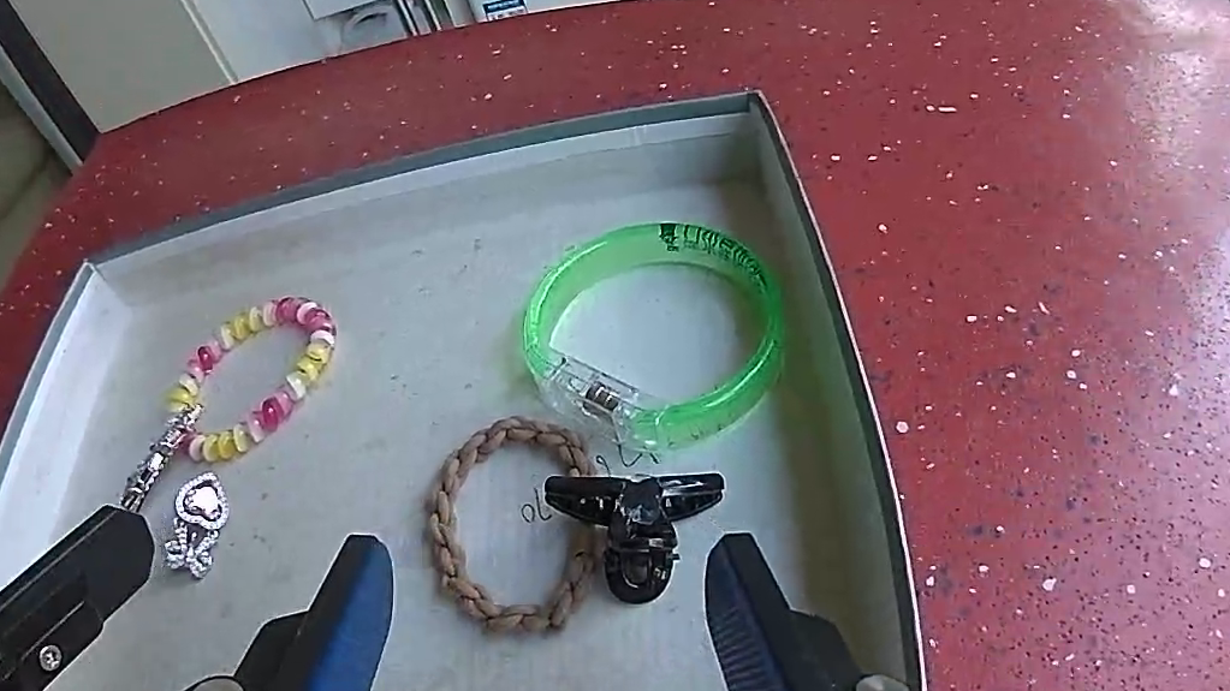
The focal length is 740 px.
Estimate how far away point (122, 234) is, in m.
0.363
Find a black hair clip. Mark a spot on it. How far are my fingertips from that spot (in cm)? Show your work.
Where the fingertips would meet: pixel (551, 571), depth ≈ 12.9 cm
Black hair clip: pixel (635, 514), depth ≈ 16.9 cm
Forward = object depth - fingertip depth = 16.9 - 12.9 = 4.0 cm
Right of the fingertips ≈ 2.0 cm
Down from the fingertips ≈ -0.2 cm
Straight-line distance = √(forward² + right² + down²) = √(4.0² + 2.0² + (-0.2)²) = 4.5 cm
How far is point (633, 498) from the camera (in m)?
0.172
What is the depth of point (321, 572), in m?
0.201
